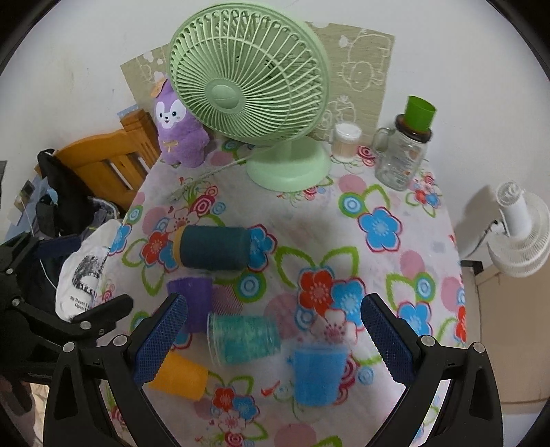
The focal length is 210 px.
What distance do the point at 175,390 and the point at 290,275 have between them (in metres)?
0.234

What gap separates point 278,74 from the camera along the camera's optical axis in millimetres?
159

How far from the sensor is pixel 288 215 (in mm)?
363

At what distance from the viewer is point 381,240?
12.69 inches

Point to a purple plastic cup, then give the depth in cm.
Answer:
(193, 303), 24.2 cm

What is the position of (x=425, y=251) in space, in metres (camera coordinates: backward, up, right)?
(-0.303, -0.029, 0.267)

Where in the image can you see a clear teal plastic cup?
[244, 339]

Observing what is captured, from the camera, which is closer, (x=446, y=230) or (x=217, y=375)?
(x=217, y=375)

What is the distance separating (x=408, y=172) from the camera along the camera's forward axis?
12.44 inches

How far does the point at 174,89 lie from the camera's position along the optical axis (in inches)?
9.00

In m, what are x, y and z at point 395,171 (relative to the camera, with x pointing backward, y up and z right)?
(-0.335, 0.118, 0.226)

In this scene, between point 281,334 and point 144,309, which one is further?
point 144,309

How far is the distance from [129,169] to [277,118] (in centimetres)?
61.7

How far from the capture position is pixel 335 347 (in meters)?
0.252

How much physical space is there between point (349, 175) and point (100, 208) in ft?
3.304

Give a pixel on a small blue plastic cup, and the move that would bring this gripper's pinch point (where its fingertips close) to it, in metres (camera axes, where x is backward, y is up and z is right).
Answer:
(318,375), offset (-0.059, -0.114, 0.047)

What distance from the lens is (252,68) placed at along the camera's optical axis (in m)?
0.158

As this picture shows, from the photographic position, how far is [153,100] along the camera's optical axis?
1.276 ft

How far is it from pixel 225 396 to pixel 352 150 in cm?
48.6

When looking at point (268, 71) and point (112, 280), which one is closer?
point (268, 71)

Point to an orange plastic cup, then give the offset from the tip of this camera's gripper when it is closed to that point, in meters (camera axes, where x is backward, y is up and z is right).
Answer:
(180, 377), offset (-0.070, -0.138, -0.114)
